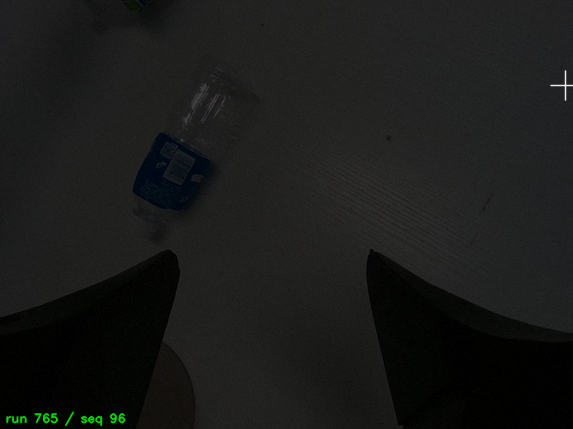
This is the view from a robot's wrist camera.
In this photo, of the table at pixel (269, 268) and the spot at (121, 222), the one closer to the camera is the table at pixel (269, 268).
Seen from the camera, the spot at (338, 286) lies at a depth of 36 centimetres.
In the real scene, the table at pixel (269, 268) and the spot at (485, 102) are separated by 27 centimetres, point to point.
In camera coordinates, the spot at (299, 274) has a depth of 37 centimetres.
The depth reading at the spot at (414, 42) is 36 centimetres.
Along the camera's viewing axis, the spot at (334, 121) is 38 centimetres out.
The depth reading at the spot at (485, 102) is 34 centimetres.
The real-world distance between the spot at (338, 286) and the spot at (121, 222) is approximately 28 centimetres.
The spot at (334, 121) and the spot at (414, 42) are 12 centimetres apart.
